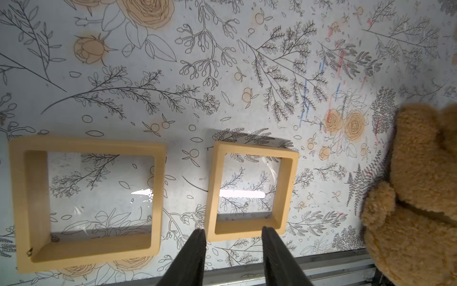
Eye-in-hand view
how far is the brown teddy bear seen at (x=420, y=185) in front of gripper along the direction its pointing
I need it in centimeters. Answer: 9.9 centimeters
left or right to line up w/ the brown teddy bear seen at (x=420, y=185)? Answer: right
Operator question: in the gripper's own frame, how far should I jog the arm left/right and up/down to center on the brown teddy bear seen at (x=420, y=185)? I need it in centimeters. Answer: 24.6 centimeters right, 5.0 centimeters down
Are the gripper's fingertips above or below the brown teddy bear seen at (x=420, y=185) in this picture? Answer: below
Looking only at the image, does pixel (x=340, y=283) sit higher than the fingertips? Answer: no
